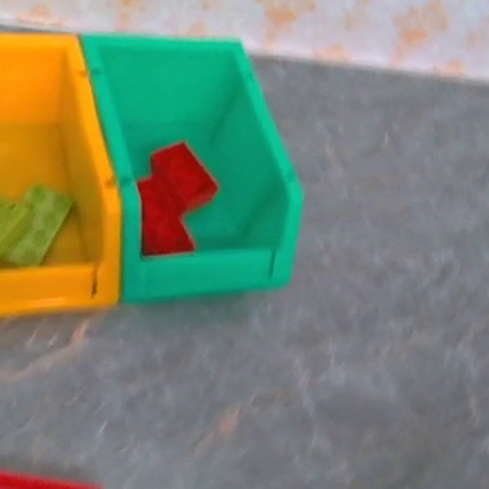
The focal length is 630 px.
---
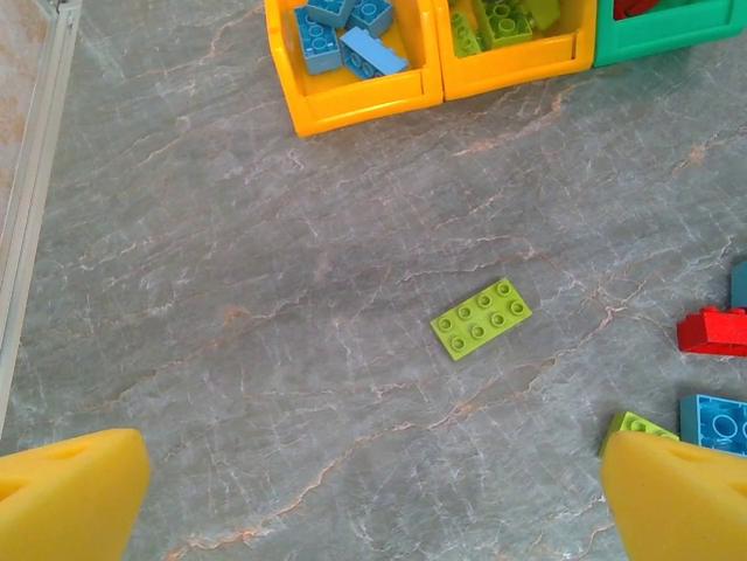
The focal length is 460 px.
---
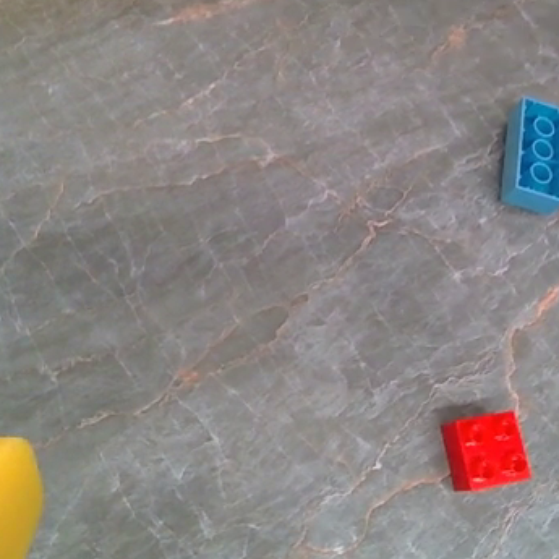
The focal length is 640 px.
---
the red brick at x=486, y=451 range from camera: 11.6 inches.
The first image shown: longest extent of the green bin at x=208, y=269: 7.3 inches.
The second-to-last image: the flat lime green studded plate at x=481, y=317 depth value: 12.5 inches.
